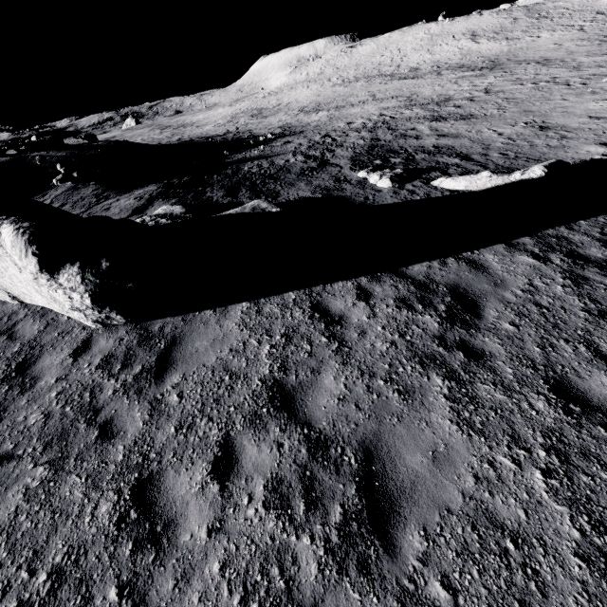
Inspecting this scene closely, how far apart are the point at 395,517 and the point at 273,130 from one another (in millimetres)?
34783

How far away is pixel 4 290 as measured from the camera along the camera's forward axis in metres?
7.34

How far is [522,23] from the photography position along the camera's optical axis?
48.4m

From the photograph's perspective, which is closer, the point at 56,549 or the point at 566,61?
the point at 56,549

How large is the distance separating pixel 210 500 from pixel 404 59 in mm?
68793

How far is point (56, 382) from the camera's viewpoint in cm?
544

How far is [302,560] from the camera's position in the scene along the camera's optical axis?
3158 mm

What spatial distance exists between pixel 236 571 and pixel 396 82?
51600 millimetres

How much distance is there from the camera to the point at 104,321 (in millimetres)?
6398

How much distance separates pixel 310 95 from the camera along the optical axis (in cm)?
5278

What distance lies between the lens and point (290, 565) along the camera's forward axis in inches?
123

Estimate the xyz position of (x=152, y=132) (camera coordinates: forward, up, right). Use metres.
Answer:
(74.88, 42.23, -37.32)

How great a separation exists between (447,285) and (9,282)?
9.82 metres

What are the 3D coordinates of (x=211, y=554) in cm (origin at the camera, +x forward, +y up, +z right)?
(328, -271, -99)

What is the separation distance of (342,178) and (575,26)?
56.8 meters

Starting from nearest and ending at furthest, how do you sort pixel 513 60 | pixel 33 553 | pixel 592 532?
pixel 592 532 < pixel 33 553 < pixel 513 60

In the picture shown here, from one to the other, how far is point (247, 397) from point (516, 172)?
11.4m

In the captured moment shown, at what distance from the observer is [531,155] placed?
13016mm

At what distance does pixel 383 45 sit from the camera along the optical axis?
62.9 meters

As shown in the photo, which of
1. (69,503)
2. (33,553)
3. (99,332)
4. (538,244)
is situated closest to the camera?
(33,553)

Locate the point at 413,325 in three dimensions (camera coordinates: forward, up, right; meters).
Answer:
(5.63, -0.41, 2.03)

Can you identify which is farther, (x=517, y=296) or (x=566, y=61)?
(x=566, y=61)

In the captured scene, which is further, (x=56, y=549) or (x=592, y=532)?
(x=56, y=549)
